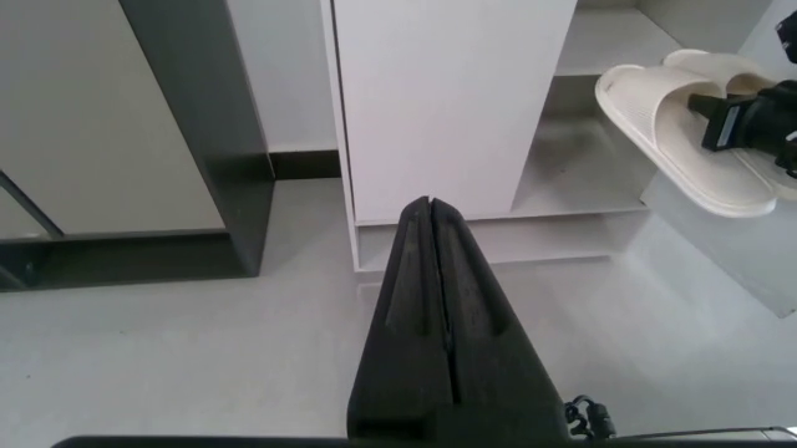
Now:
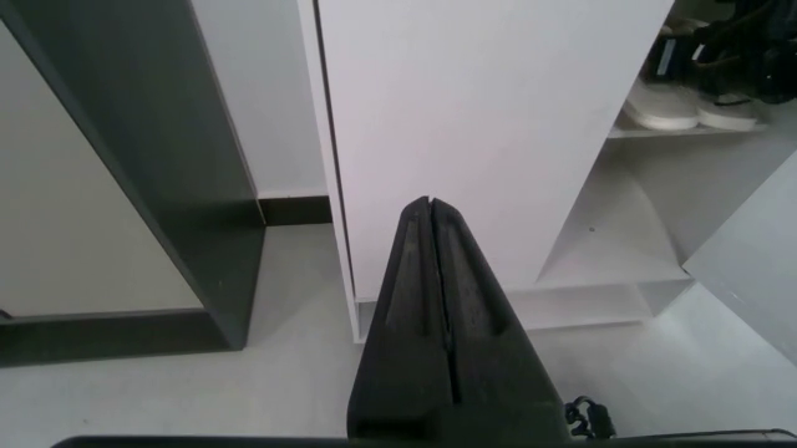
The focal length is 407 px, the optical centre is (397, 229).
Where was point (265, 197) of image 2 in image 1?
[275, 150]
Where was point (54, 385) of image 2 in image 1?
[94, 305]
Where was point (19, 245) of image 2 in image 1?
[80, 162]
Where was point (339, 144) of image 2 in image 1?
[341, 67]
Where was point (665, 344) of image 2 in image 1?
[630, 275]
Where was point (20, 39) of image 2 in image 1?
out of view
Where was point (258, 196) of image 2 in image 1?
[268, 149]
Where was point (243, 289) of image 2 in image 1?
[257, 226]
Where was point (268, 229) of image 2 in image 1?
[277, 183]
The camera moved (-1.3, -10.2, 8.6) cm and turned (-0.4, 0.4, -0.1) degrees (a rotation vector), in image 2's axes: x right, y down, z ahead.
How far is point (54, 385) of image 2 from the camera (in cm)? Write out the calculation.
Same point in image 1: (94, 305)
Lens distortion: small
Without the rotation = (94, 305) rotated by (0.4, -0.4, 0.1) degrees = (90, 302)
Parallax in y = 302 - 385 = -83 px
Pixels from centre = 302 - 229 = 73 px
Depth = (focal length · move down - pixels from centre · move ahead) / parallax = (407 · (-10.2) - 73 · 8.6) / (-83) = (-4151.4 - 627.8) / (-83) = -4779.2 / (-83) = 57.6 cm
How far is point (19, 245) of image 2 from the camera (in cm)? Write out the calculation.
Same point in image 1: (80, 162)
Lens distortion: small
Without the rotation = (80, 162) rotated by (0.4, -0.4, 0.1) degrees = (75, 158)
Parallax in y = 158 - 245 = -87 px
Pixels from centre = 158 - 229 = -71 px
Depth = (focal length · move down - pixels from centre · move ahead) / parallax = (407 · (-10.2) - (-71) · 8.6) / (-87) = (-4151.4 - (-610.6)) / (-87) = -3540.8 / (-87) = 40.7 cm
